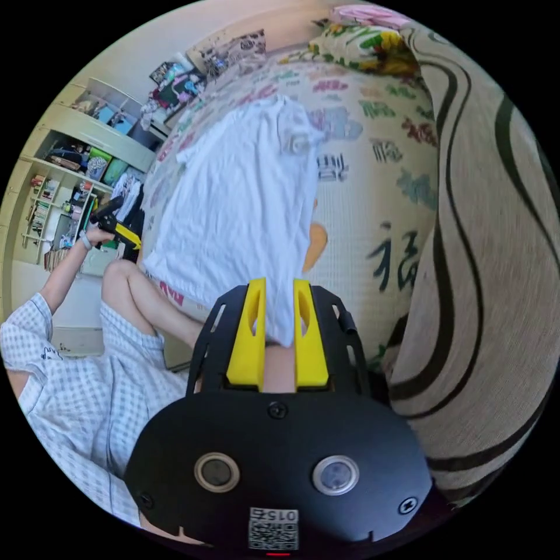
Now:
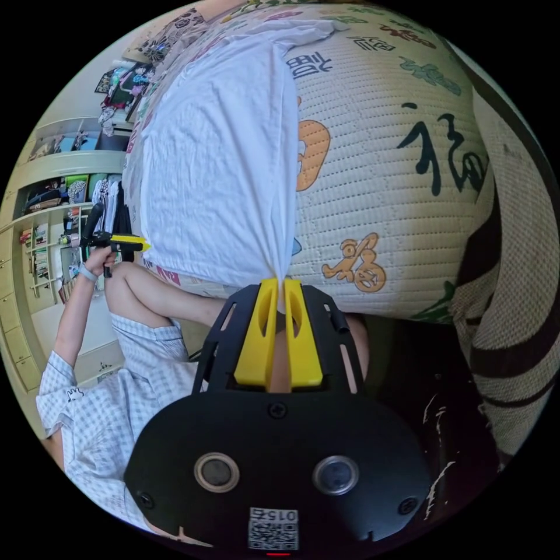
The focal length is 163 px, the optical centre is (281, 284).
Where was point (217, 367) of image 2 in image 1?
on the gripper
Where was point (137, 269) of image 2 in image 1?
[140, 275]
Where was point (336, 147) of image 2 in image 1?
[328, 249]
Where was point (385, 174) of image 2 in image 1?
[353, 275]
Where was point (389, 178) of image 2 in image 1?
[354, 278]
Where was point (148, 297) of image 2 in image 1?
[144, 304]
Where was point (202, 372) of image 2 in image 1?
on the gripper
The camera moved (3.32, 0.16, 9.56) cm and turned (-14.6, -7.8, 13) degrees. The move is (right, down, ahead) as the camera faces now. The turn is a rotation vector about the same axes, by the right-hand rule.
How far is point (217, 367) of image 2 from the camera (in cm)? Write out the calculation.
Match in image 1: it moves with the camera, so can't triangulate
Depth ~ 6.1 cm
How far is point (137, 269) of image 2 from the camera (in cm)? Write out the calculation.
Match in image 1: (140, 275)
Lens distortion: too large to triangulate
Depth ~ 42.3 cm
